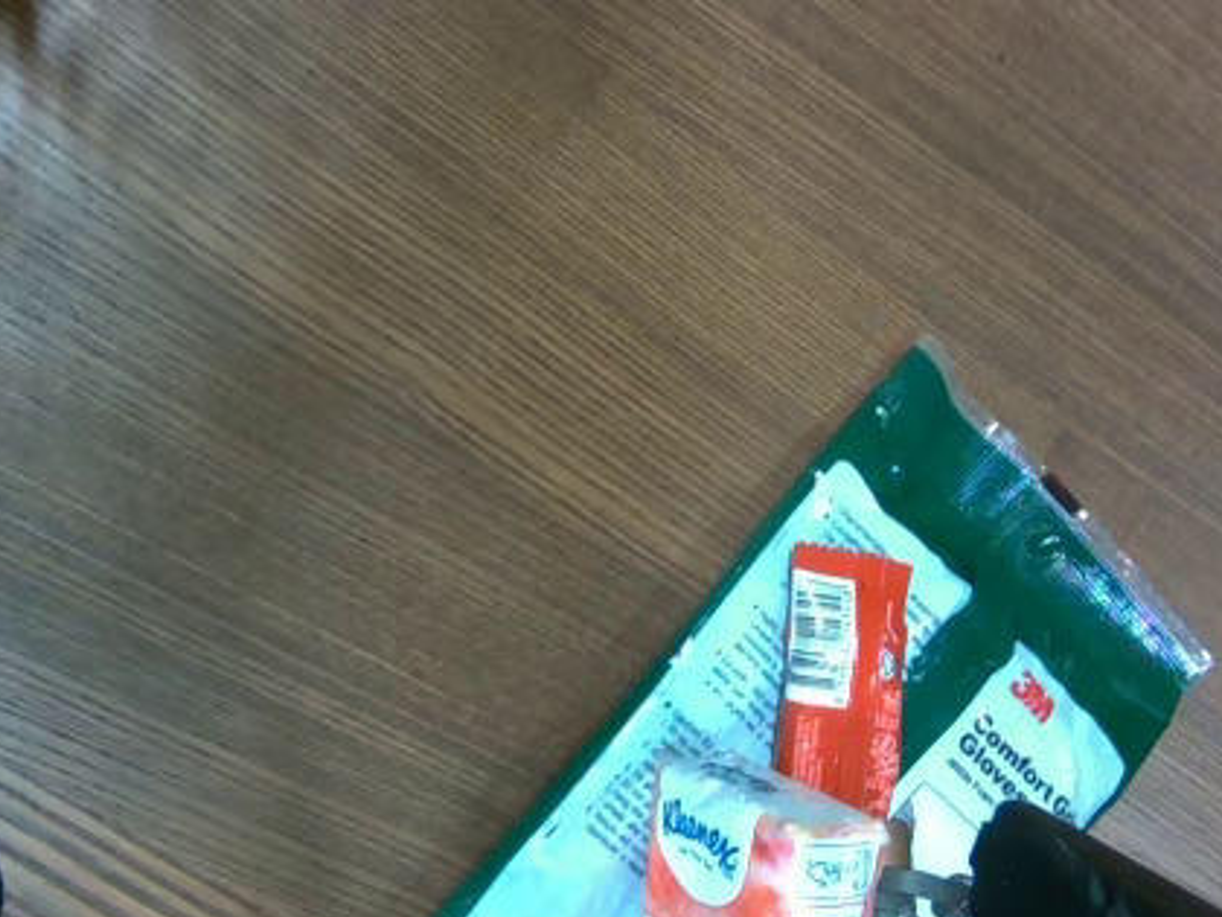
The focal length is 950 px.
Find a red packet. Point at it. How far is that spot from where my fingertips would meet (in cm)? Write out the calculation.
Where the fingertips would meet: at (482, 860), depth ≈ 9.5 cm
Red packet: at (848, 636), depth ≈ 23.3 cm
Ahead = object depth − fingertip depth = 23.3 − 9.5 = 13.8 cm
Right of the fingertips ≈ 8.9 cm
Down from the fingertips ≈ -0.7 cm
Straight-line distance = √(ahead² + right² + down²) = √(13.8² + 8.9² + (-0.7)²) = 16.4 cm
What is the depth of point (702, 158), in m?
0.248
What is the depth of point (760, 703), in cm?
23.9
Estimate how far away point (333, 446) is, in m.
0.229
